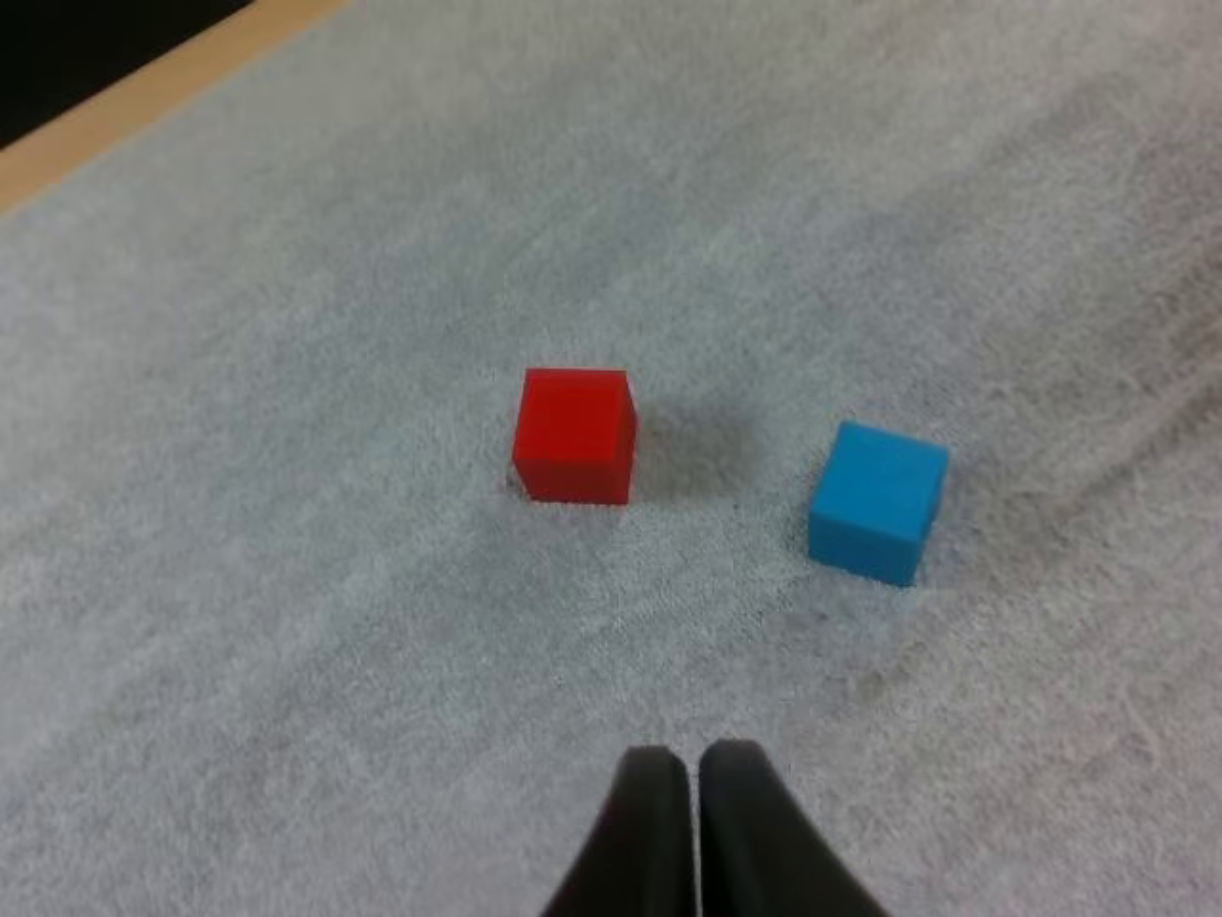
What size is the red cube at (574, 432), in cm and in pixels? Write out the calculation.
Actual size ≈ 5.3 cm
Endpoints: (571, 503), (578, 369)
Size in pixels = √((578 − 571)² + (503 − 369)²) = 134 px
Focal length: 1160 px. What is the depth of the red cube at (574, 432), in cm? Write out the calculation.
Depth = focal length × actual size / size in pixels = 1160 × 5.3 / 134 = 45.9 cm
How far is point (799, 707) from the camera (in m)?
0.407
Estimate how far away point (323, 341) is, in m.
0.508
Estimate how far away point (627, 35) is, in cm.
57.4
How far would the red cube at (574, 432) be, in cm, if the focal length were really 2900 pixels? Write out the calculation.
Depth = focal length × actual size / size in pixels = 2900 × 5.3 / 134 = 114.7 cm
